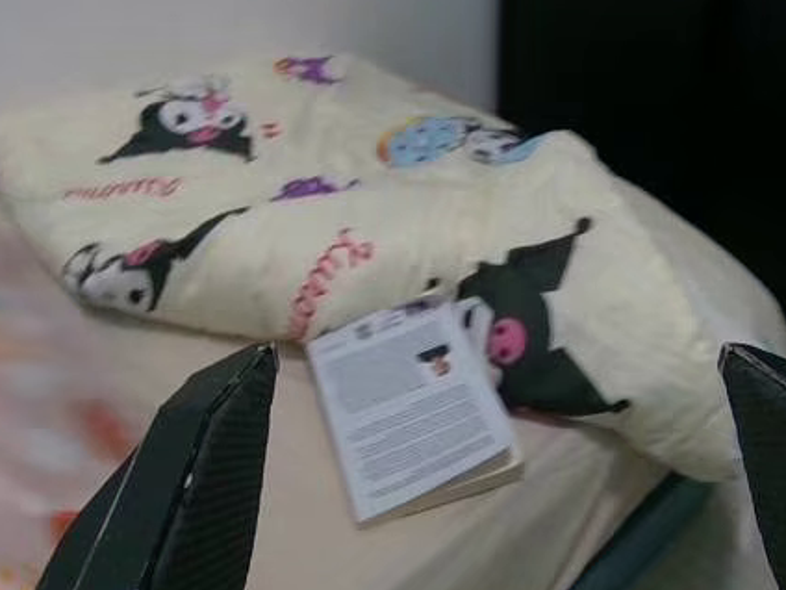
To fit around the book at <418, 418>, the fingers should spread 15.5 cm.
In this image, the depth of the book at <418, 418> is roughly 68.8 cm.
